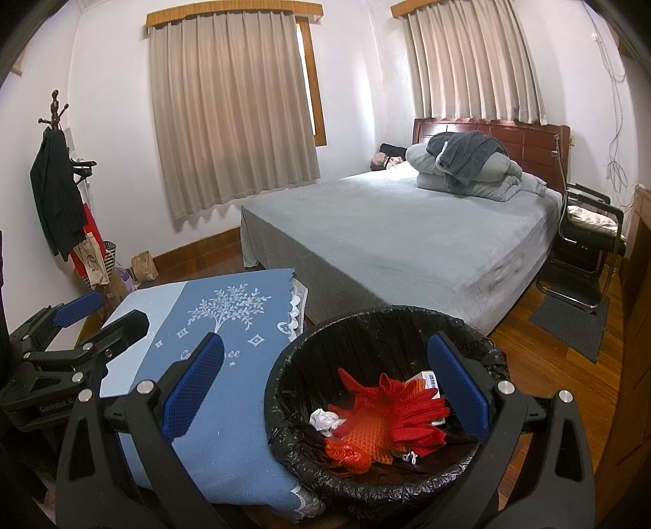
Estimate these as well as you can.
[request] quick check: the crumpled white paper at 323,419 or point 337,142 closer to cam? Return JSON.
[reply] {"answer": "crumpled white paper at 323,419"}
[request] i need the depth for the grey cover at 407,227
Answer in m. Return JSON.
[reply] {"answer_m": 0.925}
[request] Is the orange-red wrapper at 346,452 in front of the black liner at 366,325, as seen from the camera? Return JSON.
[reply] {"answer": true}
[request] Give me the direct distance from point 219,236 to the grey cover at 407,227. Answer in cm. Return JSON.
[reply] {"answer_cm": 190.5}
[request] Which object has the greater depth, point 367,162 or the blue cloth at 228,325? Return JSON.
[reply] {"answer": "point 367,162"}
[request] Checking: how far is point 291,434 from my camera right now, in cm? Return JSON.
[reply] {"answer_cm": 24.2}
